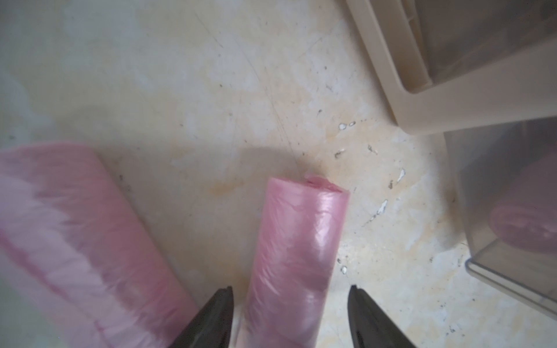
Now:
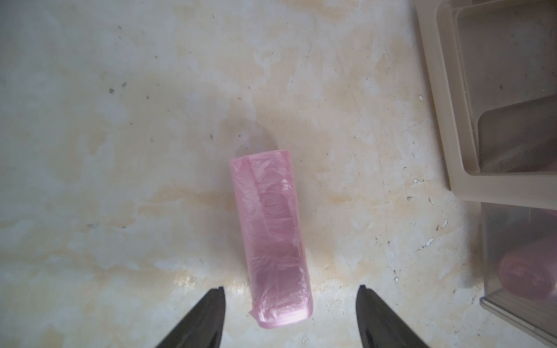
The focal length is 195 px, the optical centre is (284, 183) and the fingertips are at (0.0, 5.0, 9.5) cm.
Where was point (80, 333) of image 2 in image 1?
out of view
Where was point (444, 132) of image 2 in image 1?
[367, 35]
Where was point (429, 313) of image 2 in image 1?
[401, 296]
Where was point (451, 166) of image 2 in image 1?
[388, 89]
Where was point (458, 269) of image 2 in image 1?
[432, 230]
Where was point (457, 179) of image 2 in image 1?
[399, 107]
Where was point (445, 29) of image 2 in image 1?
out of view
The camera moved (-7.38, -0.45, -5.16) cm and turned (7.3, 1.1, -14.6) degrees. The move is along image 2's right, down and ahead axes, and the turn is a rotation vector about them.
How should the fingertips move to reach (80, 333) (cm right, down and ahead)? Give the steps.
In image 1: out of view, so can't triangulate
Estimated depth ≈ 11.2 cm
Right of the camera ≈ -11.8 cm
Down from the camera ≈ 8.0 cm
From the fingertips = (right, down, depth) - fingertips = (-11.8, 8.0, 11.2) - (0.0, 5.0, 9.5) = (-11.8, 3.0, 1.7) cm
Would closing now pinch that exact spot? no
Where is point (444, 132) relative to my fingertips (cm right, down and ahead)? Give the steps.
In image 1: (367, 35)
Lens distortion: small
With the camera's turn undone = (367, 35) rotated by (-7.3, -1.1, 14.6) degrees = (385, 94)
Shift in x = 385 - 444 = -59 px
Pixels from centre = 385 - 284 = 101 px
Depth = (focal length × move right - pixels from centre × move ahead) / shift = (195 × (-7.38) - 101 × (-5.16)) / (-59) = (-1439.1 - (-521.16)) / (-59) = -917.94 / (-59) = 15.6 cm
Right of the camera ≈ 12.8 cm
Down from the camera ≈ -3.9 cm
From the fingertips = (right, down, depth) - fingertips = (12.8, -3.9, 15.6) - (0.0, 5.0, 9.5) = (12.8, -8.9, 6.1) cm
Would closing now pinch that exact spot? no
